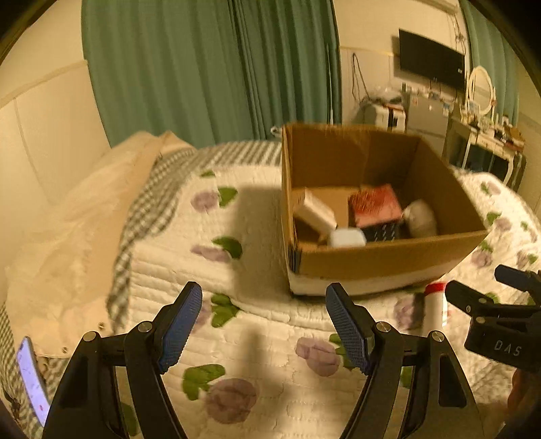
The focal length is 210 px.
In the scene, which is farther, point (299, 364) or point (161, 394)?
point (299, 364)

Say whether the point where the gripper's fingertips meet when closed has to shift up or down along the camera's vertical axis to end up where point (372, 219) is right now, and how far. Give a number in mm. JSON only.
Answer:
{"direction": "up", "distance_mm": 49}

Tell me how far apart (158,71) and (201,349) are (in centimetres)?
125.3

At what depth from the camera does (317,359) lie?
158mm

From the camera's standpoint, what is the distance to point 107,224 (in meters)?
0.303

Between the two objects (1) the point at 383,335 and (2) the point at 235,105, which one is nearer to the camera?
(1) the point at 383,335

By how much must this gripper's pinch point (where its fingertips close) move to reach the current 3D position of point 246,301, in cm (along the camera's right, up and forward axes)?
(-1.6, -3.5, 6.7)

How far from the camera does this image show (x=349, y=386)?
0.135 metres

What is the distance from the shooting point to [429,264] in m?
0.146

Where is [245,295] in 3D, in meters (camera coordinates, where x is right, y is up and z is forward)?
(-0.017, -0.064, 0.201)

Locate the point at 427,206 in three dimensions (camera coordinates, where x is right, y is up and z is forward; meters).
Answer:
(0.226, 0.033, 0.220)

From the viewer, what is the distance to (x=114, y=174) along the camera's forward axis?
38.9cm

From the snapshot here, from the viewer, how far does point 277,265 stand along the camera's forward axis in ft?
0.782

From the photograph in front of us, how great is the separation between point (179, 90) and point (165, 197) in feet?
3.333

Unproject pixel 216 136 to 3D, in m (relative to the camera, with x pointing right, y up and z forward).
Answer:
(-0.347, 0.705, 1.413)

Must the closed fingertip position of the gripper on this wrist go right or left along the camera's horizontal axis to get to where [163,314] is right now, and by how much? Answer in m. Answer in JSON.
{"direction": "left", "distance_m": 0.044}

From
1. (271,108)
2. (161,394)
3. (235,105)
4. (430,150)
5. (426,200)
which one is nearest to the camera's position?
(161,394)

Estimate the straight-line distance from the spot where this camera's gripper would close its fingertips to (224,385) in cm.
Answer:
9.7

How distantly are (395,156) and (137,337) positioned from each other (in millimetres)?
357

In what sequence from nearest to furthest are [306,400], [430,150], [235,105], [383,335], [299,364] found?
[383,335], [306,400], [299,364], [430,150], [235,105]

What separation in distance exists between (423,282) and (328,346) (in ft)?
0.462

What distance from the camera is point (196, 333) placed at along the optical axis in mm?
172

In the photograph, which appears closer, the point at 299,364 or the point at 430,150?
the point at 299,364

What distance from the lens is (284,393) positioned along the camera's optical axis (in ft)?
0.412

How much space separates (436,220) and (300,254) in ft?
0.760

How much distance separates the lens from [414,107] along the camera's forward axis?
41.43 inches

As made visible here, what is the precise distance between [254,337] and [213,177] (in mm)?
270
